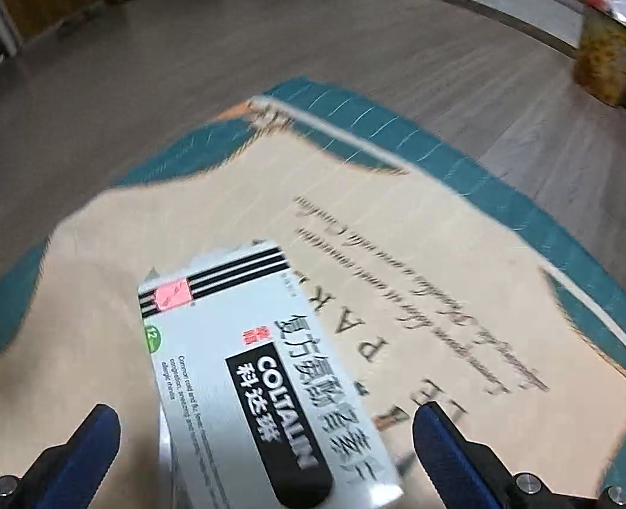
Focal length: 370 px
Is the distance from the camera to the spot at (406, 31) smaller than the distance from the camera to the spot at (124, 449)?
no

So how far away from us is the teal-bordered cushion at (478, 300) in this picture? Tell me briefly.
Roughly 174 millimetres from the viewpoint.

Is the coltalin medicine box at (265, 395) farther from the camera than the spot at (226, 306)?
no

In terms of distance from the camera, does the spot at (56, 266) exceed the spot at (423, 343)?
yes

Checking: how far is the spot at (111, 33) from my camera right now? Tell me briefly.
Somewhere near 1269 millimetres.

